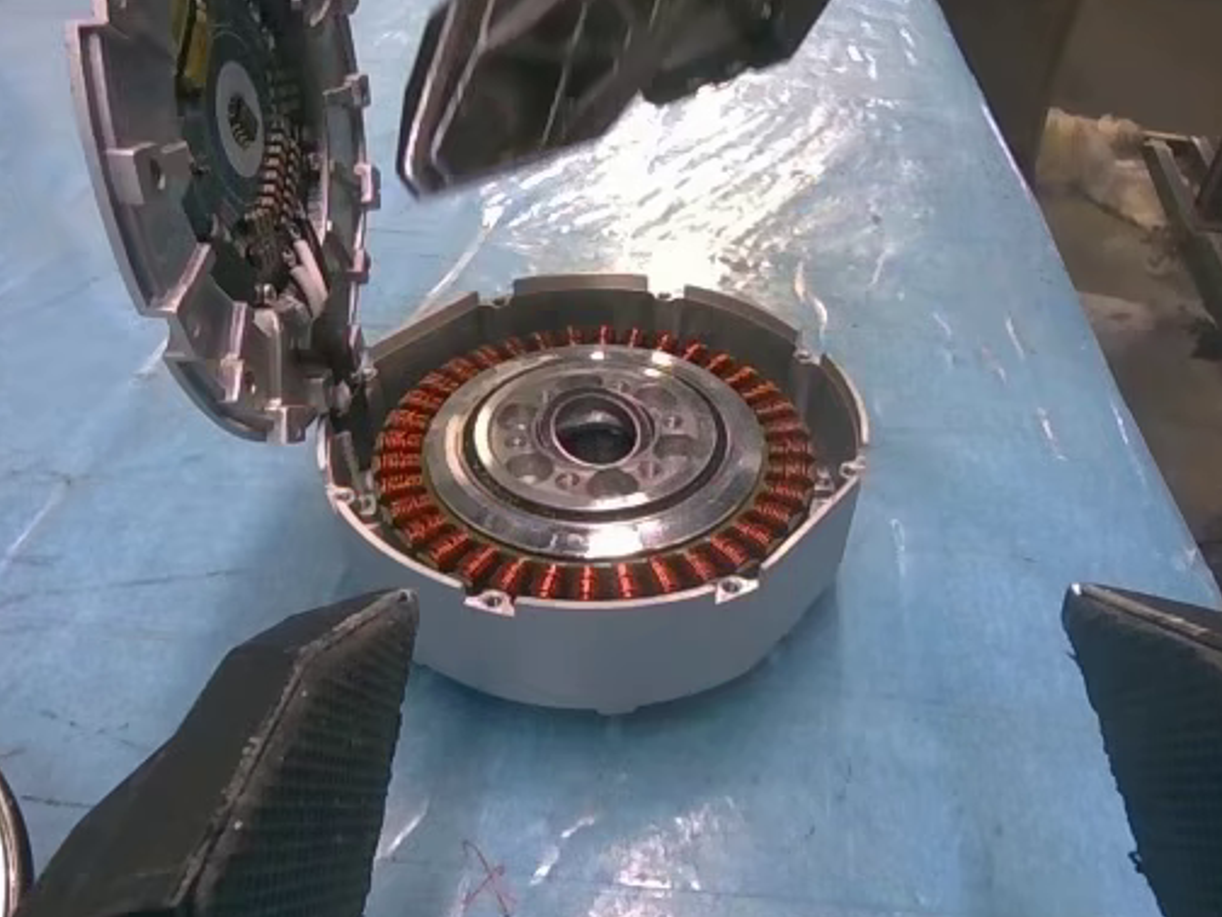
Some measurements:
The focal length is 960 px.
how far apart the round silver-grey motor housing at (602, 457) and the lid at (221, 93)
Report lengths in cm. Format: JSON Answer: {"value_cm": 8.0}
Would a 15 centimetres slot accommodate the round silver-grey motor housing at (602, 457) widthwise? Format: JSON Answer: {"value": true}
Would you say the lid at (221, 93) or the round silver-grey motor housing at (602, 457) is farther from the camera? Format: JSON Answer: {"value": "round silver-grey motor housing"}
